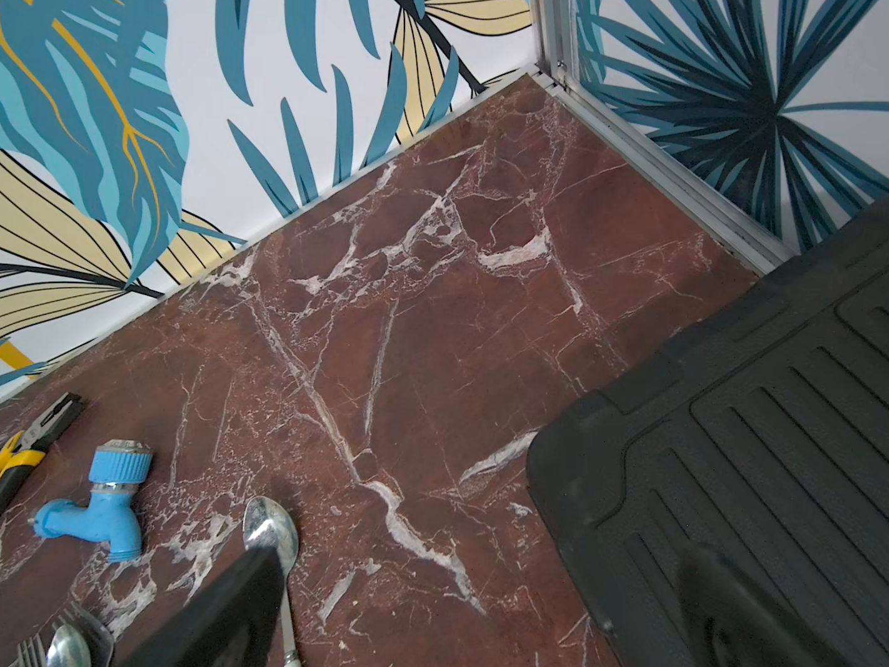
teleop check: sideways distance from claw to the blue plastic tap? A rough figure will do. Answer: Approximately 0.29 metres to the left.
Along the line the hand is pointing, how far ahead of the fingertips does the blue plastic tap lie? A rough figure will do. Answer: Roughly 0.16 metres ahead of the tips.
